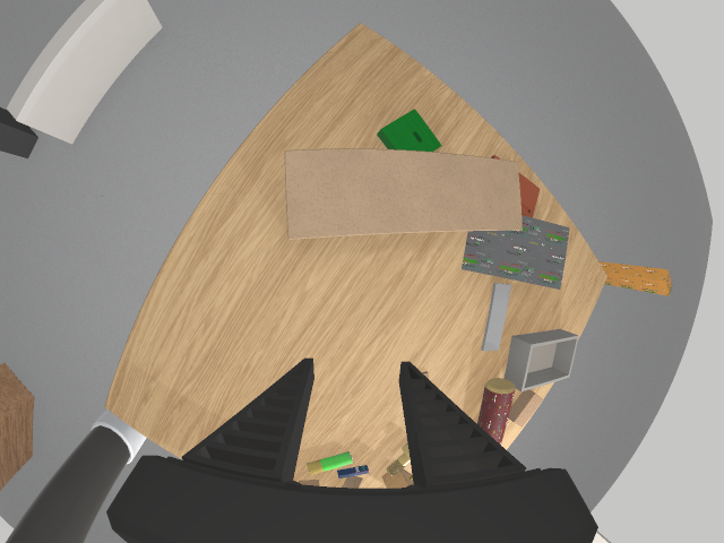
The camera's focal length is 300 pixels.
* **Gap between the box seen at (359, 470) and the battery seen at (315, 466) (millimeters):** 19
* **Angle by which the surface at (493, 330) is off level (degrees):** 2
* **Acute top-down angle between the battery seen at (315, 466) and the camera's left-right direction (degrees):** 14
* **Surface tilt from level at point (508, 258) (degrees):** 23
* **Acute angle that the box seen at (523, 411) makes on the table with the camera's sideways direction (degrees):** 52
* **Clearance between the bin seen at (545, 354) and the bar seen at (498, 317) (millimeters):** 29
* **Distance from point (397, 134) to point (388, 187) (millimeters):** 144
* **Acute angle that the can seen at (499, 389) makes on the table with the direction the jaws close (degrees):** 89
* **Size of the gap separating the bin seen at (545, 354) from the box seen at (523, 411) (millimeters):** 26
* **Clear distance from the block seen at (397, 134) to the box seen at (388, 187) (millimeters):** 7
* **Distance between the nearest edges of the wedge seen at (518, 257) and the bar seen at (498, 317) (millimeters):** 8
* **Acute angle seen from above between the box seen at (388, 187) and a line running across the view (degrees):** 3
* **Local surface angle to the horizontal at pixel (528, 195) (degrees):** 0
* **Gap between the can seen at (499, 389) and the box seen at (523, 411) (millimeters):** 26
